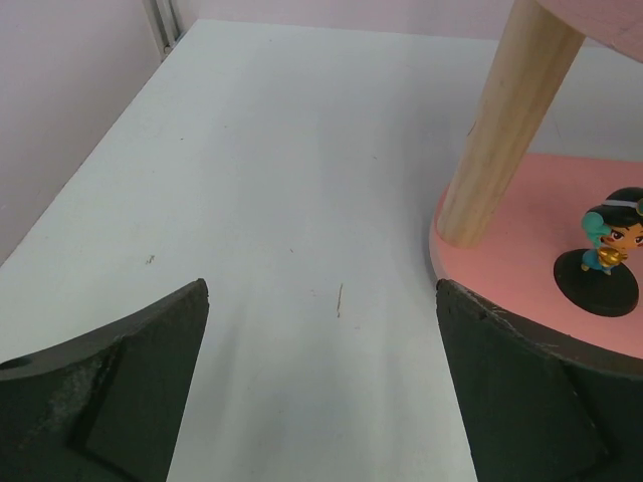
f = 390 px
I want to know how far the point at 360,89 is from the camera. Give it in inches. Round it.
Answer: 16
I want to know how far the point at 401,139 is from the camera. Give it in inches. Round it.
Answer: 14
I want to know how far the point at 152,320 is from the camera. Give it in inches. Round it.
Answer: 4
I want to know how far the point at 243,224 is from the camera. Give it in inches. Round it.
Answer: 12
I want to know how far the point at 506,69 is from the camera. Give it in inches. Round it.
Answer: 6
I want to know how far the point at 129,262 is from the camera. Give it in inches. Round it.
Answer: 11
